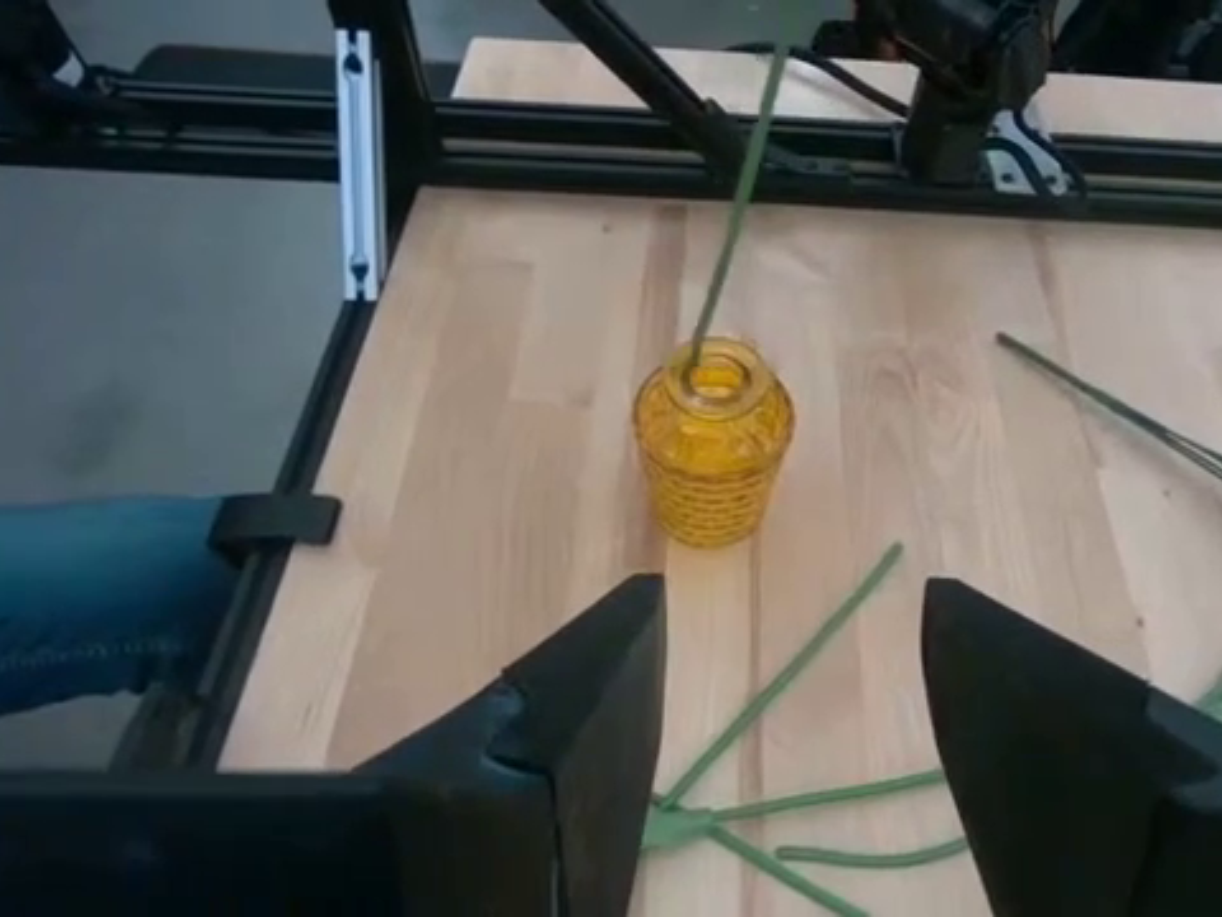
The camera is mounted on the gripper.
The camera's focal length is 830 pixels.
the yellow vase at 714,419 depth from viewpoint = 35 centimetres
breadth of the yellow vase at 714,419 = 7 centimetres
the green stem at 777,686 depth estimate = 38 centimetres
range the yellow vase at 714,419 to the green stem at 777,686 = 13 centimetres
